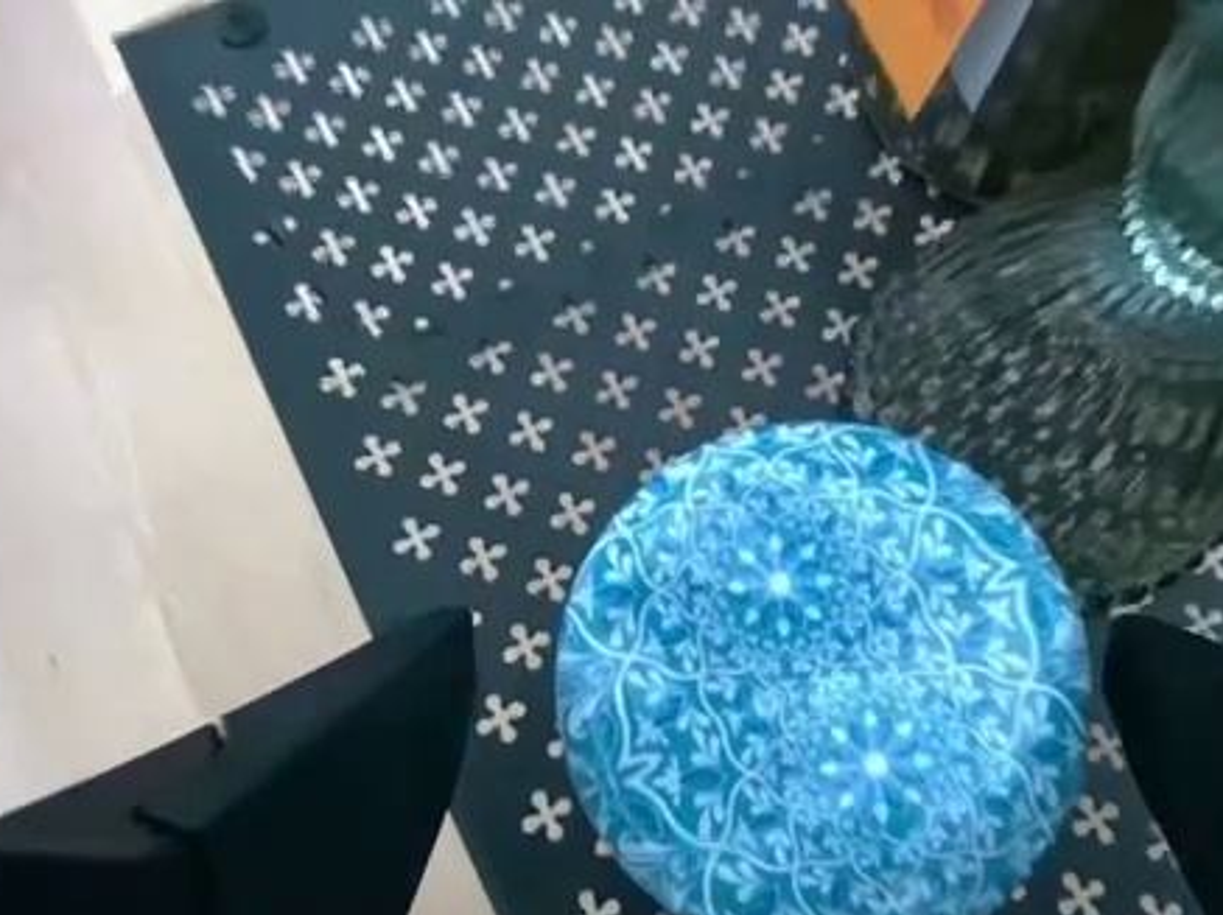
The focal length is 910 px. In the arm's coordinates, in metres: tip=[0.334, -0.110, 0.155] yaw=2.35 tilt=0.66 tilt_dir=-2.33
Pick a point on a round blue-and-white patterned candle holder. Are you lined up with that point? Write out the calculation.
Round blue-and-white patterned candle holder: at (821, 644)
Going straight down, the gripper lands at: (802, 653)
Offset right in the image ≈ 0.002 m
Offset up in the image ≈ 0.001 m
Image right, in the arm's axes = (cos(yaw), sin(yaw)) = (cos(2.35), sin(2.35)) = (-0.703, 0.711)
Image up, in the arm's axes = (-sin(yaw), cos(yaw)) = (-0.711, -0.703)
Move = offset right × image right + offset up × image up = 0.002 × (-0.703, 0.711) + 0.001 × (-0.711, -0.703) = (-0.002, 0.001) m
Goal = tip + move = (0.334, -0.110) + (-0.002, 0.001) = (0.332, -0.109) m
Distance to move = √((-0.002)² + 0.001²) = 0.002 m
Lined up (within 0.02 m)? 0.002 < 0.02, so yes
